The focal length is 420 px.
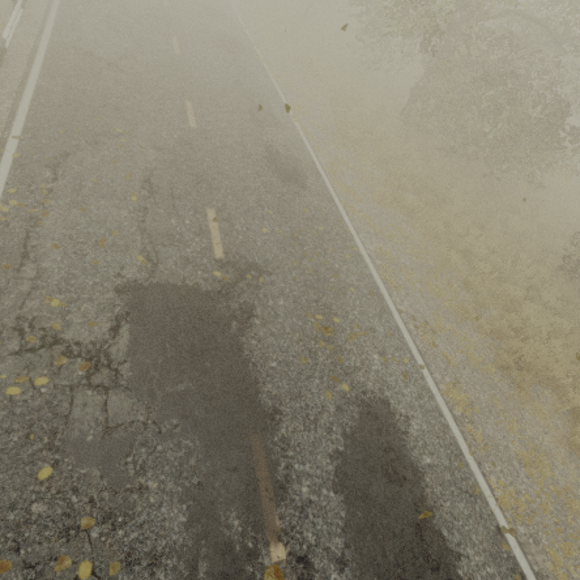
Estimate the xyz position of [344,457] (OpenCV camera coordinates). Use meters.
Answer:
(0.78, 2.39, 5.90)

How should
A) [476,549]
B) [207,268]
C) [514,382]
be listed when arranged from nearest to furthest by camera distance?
[476,549]
[207,268]
[514,382]

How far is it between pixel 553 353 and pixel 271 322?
285 inches

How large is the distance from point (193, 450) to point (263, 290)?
3210 mm

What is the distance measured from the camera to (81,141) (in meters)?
9.09

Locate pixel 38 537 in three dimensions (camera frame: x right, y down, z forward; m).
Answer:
(-2.49, 2.46, 4.26)

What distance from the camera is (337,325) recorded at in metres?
7.77

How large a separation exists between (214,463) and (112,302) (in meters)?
2.90

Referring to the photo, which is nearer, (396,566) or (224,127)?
(396,566)

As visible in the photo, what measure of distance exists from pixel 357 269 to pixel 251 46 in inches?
537

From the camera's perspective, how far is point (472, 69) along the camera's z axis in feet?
51.3

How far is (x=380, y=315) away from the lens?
8.49 m

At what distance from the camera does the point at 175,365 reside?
19.8ft

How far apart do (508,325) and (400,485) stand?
596 centimetres

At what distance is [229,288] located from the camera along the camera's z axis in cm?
745

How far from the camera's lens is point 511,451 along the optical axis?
7380mm

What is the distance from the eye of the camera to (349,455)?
19.5ft

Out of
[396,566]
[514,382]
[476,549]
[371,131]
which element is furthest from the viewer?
[371,131]

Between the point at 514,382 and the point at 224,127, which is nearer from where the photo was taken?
the point at 514,382

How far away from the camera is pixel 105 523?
14.7 ft

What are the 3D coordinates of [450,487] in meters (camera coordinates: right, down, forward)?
(2.43, 3.00, 6.20)

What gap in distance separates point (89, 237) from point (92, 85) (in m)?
5.84

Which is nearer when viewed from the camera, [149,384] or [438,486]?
[149,384]
